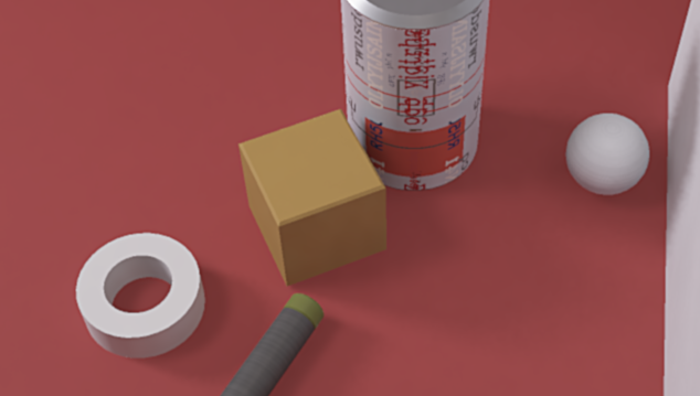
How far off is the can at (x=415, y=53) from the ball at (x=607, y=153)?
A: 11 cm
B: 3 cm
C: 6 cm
A
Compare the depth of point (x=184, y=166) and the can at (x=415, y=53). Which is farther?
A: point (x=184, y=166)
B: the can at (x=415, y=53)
A
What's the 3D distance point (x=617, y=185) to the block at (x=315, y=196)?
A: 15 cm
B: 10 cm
A
